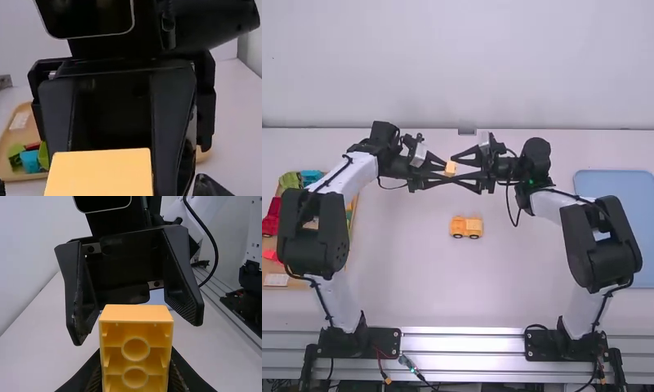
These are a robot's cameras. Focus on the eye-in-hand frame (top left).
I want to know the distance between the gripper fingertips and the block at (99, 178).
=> Close to 7 millimeters.
